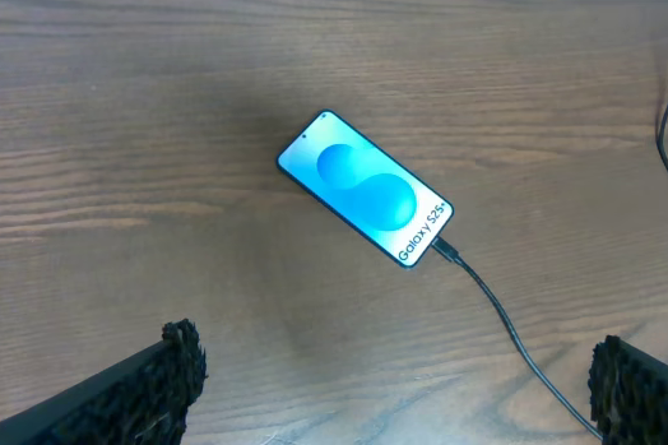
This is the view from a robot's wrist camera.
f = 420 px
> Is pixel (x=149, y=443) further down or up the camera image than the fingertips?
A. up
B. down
B
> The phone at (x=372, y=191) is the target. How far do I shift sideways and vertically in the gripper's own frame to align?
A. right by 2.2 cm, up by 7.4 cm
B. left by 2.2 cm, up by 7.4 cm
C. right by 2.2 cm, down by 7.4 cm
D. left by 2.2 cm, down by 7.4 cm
D
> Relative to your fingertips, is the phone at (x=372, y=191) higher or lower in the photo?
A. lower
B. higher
B
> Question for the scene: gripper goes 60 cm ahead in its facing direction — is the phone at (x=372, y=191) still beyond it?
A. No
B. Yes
A
